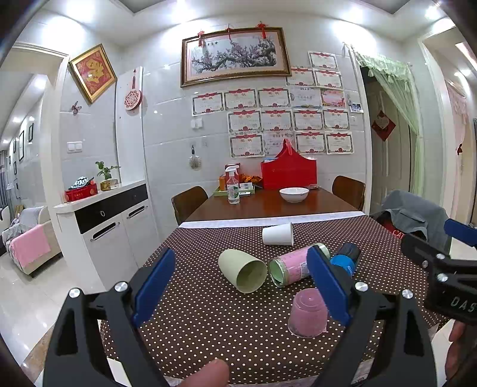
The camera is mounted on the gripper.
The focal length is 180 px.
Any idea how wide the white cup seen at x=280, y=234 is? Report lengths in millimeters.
around 59 millimeters
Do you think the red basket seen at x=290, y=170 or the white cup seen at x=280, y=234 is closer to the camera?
the white cup
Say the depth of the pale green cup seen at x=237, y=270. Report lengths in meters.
around 0.34 meters
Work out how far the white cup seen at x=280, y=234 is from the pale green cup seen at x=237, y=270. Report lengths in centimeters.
around 22 centimeters
